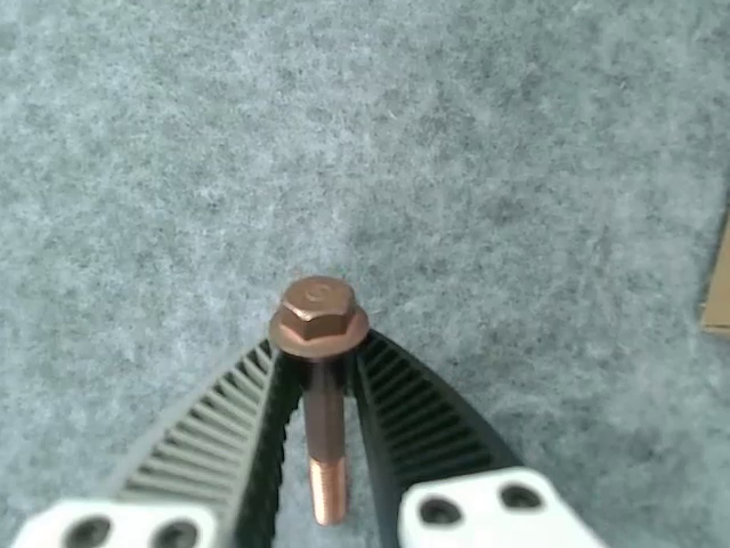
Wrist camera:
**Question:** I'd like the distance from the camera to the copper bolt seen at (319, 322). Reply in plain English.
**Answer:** The distance from the camera to the copper bolt seen at (319, 322) is 0.104 metres.

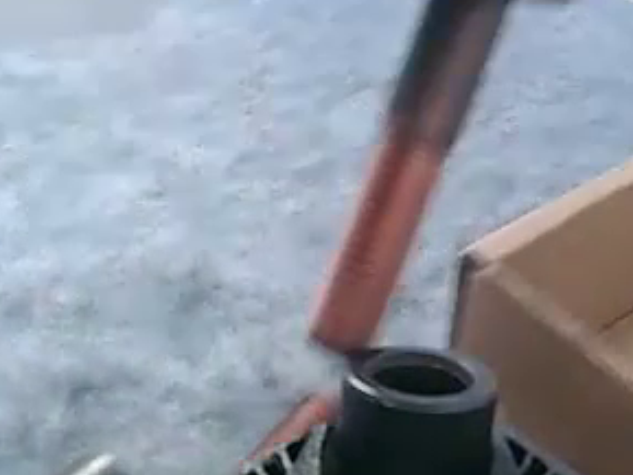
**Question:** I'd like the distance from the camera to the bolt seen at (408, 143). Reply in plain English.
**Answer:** The distance from the camera to the bolt seen at (408, 143) is 0.111 metres.

